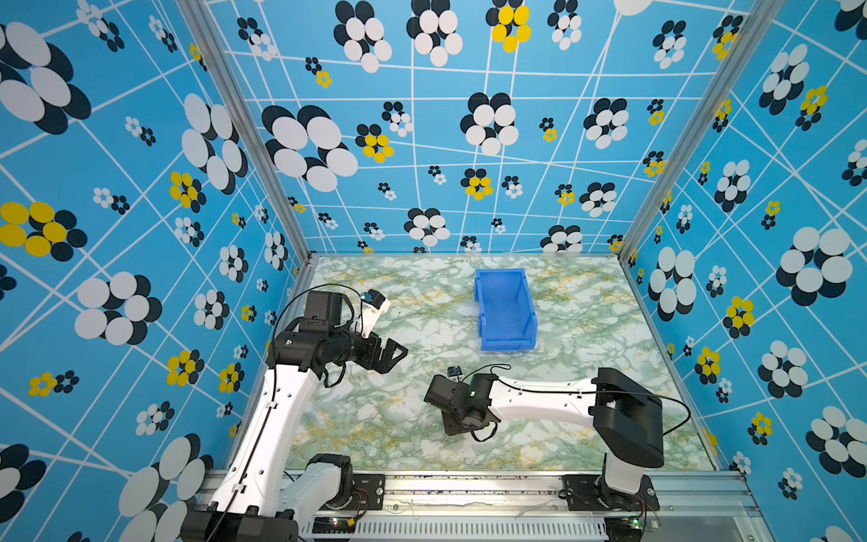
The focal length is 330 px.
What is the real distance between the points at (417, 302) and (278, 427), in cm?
68.6
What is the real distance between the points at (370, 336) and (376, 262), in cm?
61.0
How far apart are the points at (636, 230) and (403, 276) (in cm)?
81.6
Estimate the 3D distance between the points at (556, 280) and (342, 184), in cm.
77.6
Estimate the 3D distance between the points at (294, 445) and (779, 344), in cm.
110.2
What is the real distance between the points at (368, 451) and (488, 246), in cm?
78.9
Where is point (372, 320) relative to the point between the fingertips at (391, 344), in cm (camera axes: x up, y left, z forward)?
6.1, 2.4, -8.3
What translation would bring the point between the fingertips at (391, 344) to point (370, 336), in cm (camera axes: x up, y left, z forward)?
3.4, 2.4, -10.0
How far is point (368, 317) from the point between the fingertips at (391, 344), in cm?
11.1
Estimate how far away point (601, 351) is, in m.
0.977
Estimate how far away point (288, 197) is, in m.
1.076
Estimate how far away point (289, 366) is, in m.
0.478
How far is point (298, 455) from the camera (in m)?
0.806
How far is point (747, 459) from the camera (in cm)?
75.6
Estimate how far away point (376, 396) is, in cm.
89.6
